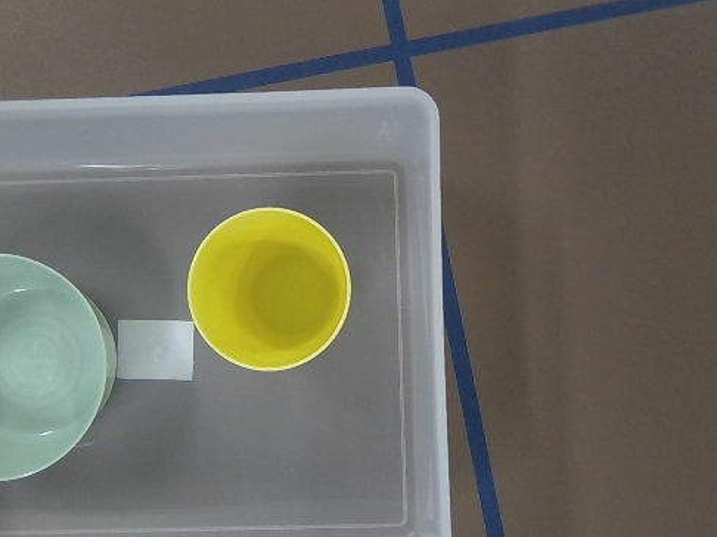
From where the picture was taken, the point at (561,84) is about 40.5 centimetres away.
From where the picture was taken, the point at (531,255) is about 39.8 centimetres away.
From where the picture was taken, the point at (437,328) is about 30.0 centimetres away.
